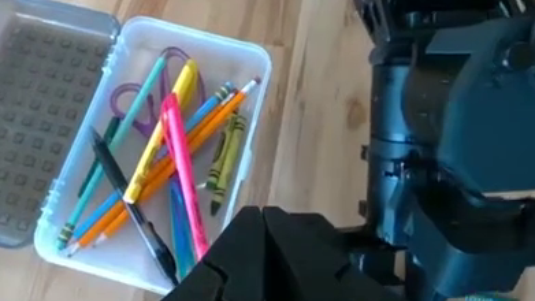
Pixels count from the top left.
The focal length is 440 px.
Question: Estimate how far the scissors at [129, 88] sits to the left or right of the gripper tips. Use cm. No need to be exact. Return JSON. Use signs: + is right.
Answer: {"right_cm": -10}

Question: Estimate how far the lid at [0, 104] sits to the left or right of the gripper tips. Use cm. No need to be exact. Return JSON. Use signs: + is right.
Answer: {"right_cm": -22}

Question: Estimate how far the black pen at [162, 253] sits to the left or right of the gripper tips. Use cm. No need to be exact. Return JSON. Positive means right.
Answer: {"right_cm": -6}

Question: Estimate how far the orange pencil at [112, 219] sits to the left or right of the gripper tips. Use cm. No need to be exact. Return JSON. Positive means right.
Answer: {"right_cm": -10}

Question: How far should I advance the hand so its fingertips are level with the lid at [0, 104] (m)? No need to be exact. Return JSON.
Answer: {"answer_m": 0.29}

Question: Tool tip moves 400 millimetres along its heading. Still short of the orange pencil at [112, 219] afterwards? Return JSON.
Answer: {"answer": false}

